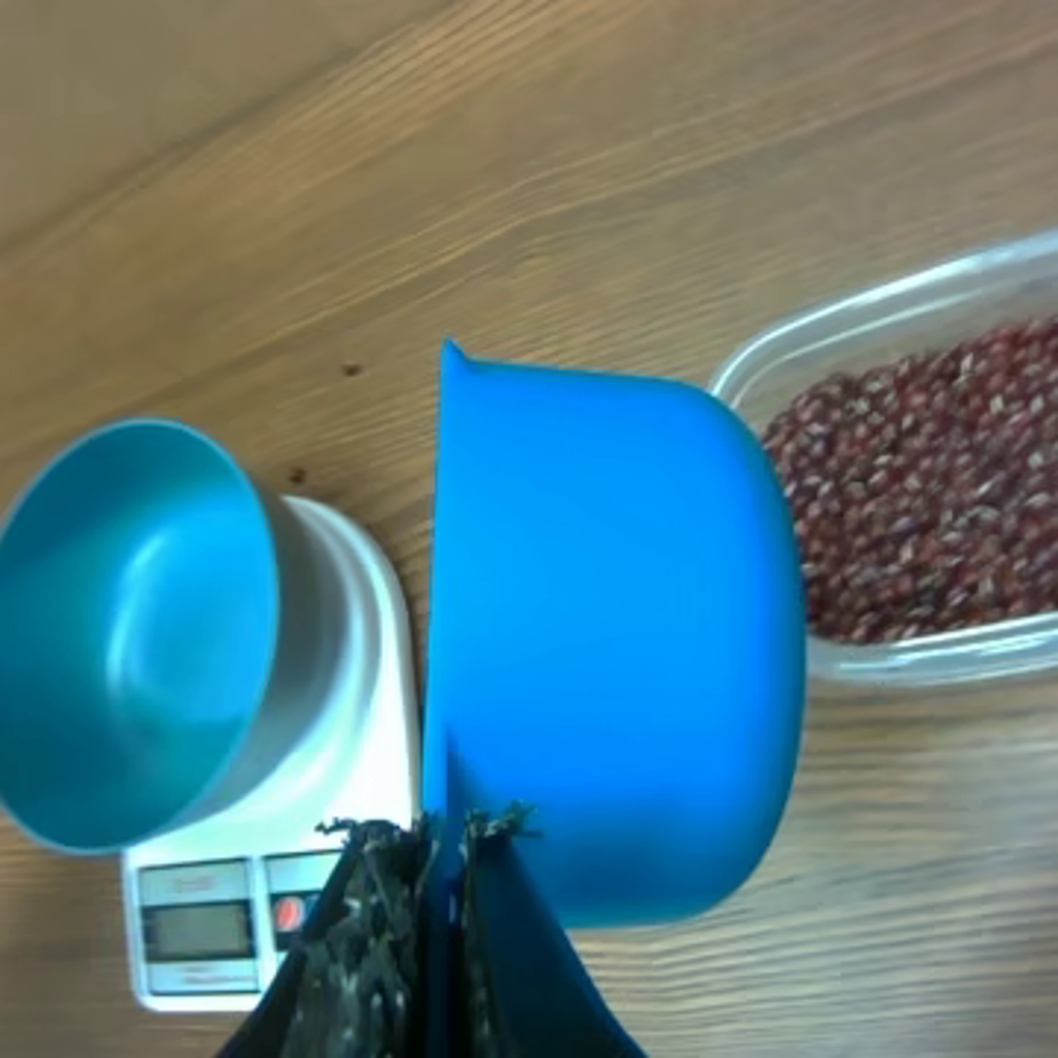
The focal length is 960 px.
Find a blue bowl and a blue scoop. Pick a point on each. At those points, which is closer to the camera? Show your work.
Blue bowl: at (121, 645), depth ≈ 43.6 cm
Blue scoop: at (618, 589), depth ≈ 10.2 cm
Comparison: 10.2 < 43.6
Answer: blue scoop
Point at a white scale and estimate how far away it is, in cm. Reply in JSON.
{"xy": [224, 880], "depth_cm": 41.0}
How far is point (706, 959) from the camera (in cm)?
33.3
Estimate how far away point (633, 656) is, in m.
0.101
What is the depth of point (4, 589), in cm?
41.0
